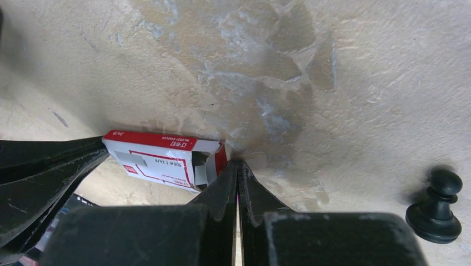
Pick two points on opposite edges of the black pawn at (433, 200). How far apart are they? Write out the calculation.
Real span: about 3.4 cm
Edge pixels: (433, 242), (434, 168)
Span in the image = sqrt((434 - 433)^2 + (242 - 168)^2) = 74 px
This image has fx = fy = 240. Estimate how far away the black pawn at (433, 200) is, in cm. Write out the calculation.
Distance = focal length * real span / span in the image = 240 * 3.4 / 74 = 11.0 cm
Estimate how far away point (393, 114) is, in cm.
9.8
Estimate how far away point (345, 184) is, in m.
0.133
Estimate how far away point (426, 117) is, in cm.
9.5
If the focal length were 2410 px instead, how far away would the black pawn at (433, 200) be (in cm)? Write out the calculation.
Distance = focal length * real span / span in the image = 2410 * 3.4 / 74 = 110.7 cm
